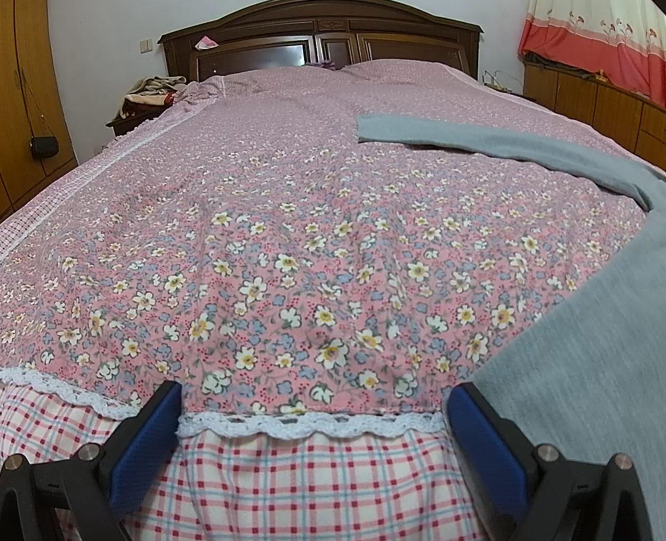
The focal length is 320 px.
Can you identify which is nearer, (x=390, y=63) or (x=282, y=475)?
(x=282, y=475)

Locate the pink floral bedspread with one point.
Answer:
(279, 232)

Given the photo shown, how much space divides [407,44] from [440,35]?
0.28 metres

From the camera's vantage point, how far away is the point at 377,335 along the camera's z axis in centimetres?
12.2

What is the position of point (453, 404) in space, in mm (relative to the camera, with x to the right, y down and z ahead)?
(43, 46, 98)

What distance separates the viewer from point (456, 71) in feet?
4.68

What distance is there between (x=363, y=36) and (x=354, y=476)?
2.16 metres

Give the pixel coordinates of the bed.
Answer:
[279,192]

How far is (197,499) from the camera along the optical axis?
2.84 inches

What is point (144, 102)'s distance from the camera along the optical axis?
132.0 cm

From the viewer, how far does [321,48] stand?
1599 mm

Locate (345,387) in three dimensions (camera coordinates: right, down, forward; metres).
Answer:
(0.005, 0.042, 0.108)

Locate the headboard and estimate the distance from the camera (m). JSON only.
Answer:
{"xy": [320, 33], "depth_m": 1.564}

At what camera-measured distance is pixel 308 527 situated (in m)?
0.07

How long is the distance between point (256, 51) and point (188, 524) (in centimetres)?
209.7

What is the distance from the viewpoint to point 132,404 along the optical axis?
0.10 meters

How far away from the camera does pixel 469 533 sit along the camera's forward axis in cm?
6.3

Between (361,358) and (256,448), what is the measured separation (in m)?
0.05

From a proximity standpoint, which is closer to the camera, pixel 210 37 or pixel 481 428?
pixel 481 428

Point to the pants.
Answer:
(627, 315)

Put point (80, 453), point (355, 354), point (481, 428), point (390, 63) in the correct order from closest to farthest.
point (80, 453), point (481, 428), point (355, 354), point (390, 63)
